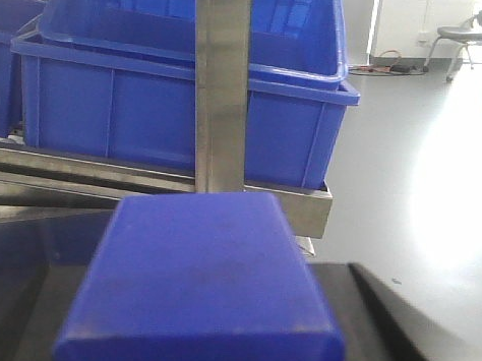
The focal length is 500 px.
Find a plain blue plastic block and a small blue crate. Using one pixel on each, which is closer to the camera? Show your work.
Plain blue plastic block: pixel (199, 320), depth ≈ 7.4 cm
Small blue crate: pixel (98, 104), depth ≈ 73.1 cm
Depths: 7.4 < 73.1
Answer: plain blue plastic block
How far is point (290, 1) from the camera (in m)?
0.981
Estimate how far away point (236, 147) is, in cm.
67.1
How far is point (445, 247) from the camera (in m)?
2.001
